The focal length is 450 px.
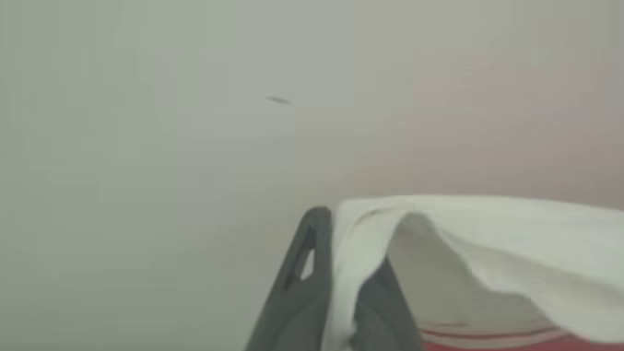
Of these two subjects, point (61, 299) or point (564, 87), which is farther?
point (61, 299)

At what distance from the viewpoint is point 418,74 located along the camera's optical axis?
270 mm

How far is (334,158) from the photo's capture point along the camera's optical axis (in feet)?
1.003

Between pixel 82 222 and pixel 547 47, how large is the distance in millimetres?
348

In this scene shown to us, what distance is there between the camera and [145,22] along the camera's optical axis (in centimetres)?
27.9

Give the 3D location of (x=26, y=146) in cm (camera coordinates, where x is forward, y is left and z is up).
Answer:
(33.3, 20.1, 2.1)

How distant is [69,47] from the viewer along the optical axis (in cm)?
29.4

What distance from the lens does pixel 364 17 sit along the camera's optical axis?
25.9cm

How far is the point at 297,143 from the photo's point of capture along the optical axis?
0.304 m

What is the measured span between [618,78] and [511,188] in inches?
3.63

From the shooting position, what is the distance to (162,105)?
30.4 cm

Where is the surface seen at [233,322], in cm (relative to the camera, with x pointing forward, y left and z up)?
(39.3, 6.7, -12.7)

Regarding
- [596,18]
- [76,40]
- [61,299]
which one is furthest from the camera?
[61,299]

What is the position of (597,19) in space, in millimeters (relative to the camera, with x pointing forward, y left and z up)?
(241, -160, 88)

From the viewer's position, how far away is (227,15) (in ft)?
0.884

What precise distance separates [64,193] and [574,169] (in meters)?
0.363

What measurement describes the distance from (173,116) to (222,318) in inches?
7.19

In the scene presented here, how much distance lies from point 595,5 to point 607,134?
8.2 centimetres

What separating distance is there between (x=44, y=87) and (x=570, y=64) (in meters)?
0.330

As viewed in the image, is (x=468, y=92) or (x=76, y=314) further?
(x=76, y=314)

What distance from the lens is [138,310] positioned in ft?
1.301

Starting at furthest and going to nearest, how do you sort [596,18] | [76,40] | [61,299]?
[61,299] → [76,40] → [596,18]

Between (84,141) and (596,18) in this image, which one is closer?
(596,18)
